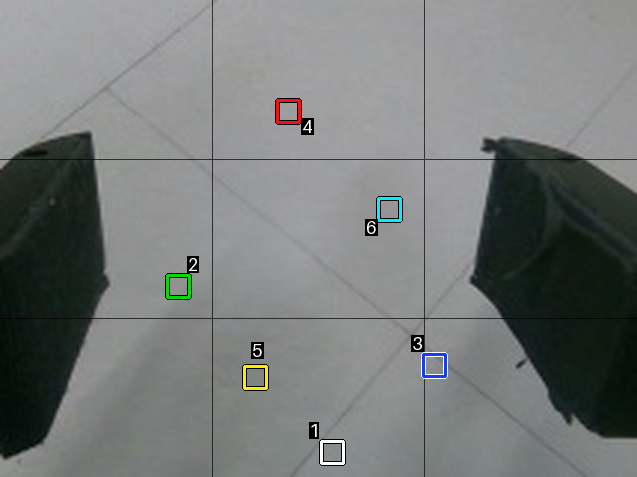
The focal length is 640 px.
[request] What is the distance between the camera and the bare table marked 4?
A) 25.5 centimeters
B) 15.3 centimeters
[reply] B) 15.3 centimeters
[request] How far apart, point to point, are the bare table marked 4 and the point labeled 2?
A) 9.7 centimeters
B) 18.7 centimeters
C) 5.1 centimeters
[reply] C) 5.1 centimeters
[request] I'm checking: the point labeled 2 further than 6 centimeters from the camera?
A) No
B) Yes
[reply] B) Yes
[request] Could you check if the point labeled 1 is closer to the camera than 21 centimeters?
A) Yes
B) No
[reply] A) Yes
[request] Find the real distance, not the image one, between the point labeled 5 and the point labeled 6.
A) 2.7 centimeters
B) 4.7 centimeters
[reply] B) 4.7 centimeters
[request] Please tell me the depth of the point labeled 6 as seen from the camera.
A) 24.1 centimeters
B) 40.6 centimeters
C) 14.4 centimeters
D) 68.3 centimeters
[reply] C) 14.4 centimeters
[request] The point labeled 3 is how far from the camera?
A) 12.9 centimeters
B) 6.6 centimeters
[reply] A) 12.9 centimeters
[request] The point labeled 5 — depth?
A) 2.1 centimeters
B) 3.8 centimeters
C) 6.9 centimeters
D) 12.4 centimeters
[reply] D) 12.4 centimeters
